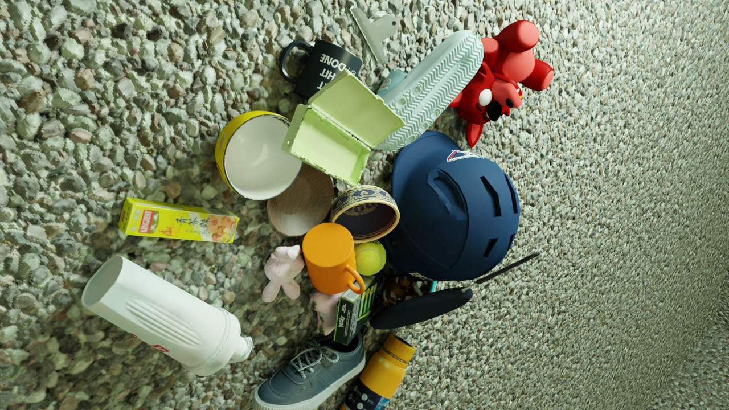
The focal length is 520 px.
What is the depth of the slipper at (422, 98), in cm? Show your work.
Edges: (374, 148), (479, 68)
True size across the line of sight ≈ 21.1 cm
Apparent size = √((479 - 374)² + (148 - 68)²) = 132 px
Depth = focal length × true size / apparent size = 520 × 21.1 / 132 = 83.1 cm
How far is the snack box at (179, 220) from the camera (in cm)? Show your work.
Edges: (120, 215), (236, 230)
True size across the line of sight ≈ 15.3 cm
Apparent size = √((236 - 120)² + (230 - 215)²) = 117 px
Depth = focal length × true size / apparent size = 520 × 15.3 / 117 = 68.0 cm
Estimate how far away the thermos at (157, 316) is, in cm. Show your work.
Edges: (95, 272), (243, 360)
True size across the line of sight ≈ 23.0 cm
Apparent size = √((243 - 95)² + (360 - 272)²) = 172 px
Depth = focal length × true size / apparent size = 520 × 23.0 / 172 = 69.5 cm
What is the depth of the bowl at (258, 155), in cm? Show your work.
Edges: (258, 110), (258, 200)
True size across the line of sight ≈ 11.9 cm
Apparent size = 200 - 110 = 90 px
Depth = focal length × true size / apparent size = 520 × 11.9 / 90 = 68.8 cm
